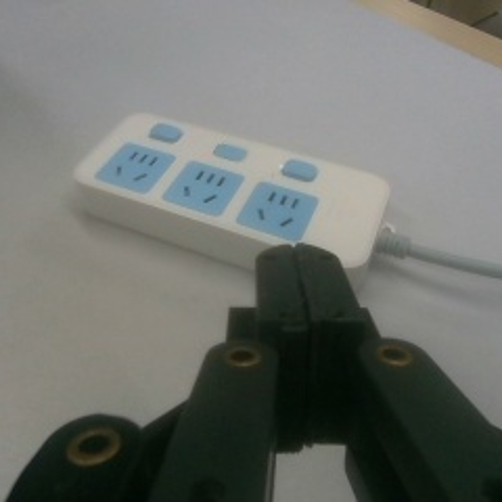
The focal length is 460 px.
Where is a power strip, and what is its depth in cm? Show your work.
Position in the image: (229, 195)
Endpoints: (85, 160), (376, 238)
Size in pixels = √((376 - 85)² + (238 - 160)²) = 301 px
Physical size ≈ 16.4 cm
Depth = focal length · physical size / size in pixels = 460 · 16.4 / 301 = 25.1 cm
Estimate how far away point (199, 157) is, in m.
0.26
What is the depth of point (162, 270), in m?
0.24
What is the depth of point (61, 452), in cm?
5.6
